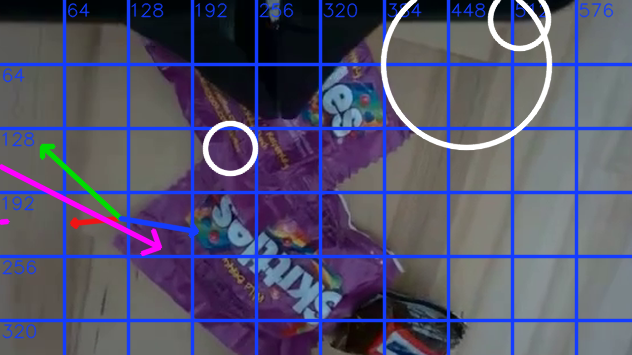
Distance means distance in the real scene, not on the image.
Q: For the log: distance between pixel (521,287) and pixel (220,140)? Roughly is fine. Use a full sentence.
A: The Euclidean distance from pixel (521,287) to pixel (220,140) measures 6 inches.
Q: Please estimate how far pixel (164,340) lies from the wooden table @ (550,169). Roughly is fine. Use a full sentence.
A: distance from pixel (164,340) to the wooden table @ (550,169) is roughly 7 inches
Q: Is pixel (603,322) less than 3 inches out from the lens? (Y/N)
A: N
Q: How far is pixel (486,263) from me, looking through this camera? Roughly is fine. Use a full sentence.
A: Looking through the camera, pixel (486,263) is about 6 inches away.
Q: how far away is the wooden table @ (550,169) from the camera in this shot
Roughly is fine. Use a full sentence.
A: The photo places the wooden table @ (550,169) at a depth of 6 inches.
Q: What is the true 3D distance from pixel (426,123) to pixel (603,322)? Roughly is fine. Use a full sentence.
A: The straight-line distance between pixel (426,123) and pixel (603,322) is 5 inches.
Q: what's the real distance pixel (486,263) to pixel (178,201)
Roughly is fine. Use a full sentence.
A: The segment joining pixel (486,263) and pixel (178,201) has a length of 5 inches.
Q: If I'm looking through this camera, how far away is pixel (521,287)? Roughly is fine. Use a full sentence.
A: Pixel (521,287) is at a depth of 7 inches.
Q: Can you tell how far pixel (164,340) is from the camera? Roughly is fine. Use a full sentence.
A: The camera sees pixel (164,340) at a depth of 6 inches.
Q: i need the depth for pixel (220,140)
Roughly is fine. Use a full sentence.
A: Measured from the camera, pixel (220,140) is 5 inches away.
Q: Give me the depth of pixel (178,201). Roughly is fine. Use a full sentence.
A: The photo places pixel (178,201) at a depth of 5 inches.
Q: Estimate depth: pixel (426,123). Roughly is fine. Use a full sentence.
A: As far as I can tell, pixel (426,123) is 6 inches from the camera.
